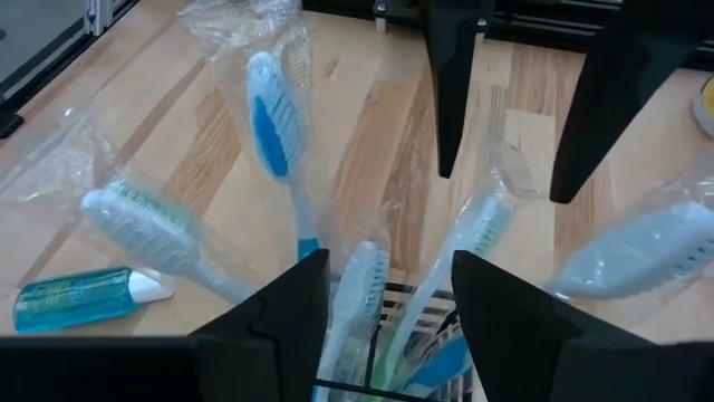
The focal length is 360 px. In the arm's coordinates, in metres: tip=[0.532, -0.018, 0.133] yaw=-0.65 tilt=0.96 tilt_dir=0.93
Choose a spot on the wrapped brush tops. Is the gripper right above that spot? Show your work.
Wrapped brush tops: pixel (363, 284)
Spot straight below the gripper: (386, 298)
Gap right in the image ~ -0.009 m
Gap up in the image ~ 0.003 m
Image right, in the arm's axes = (cos(yaw), sin(yaw)) = (cos(-0.65), sin(-0.65)) = (0.796, -0.605)
Image up, in the arm's axes = (-sin(yaw), cos(yaw)) = (0.605, 0.796)
Move = gap right * image right + gap up * image up = -0.009 * (0.796, -0.605) + 0.003 * (0.605, 0.796) = (-0.005, 0.008) m
Goal = tip + move = (0.532, -0.018) + (-0.005, 0.008) = (0.527, -0.010) m
Distance to move = sqrt((-0.005)**2 + 0.008**2) = 0.009 m
Lined up (within 0.02 m)? 0.009 < 0.02, so yes
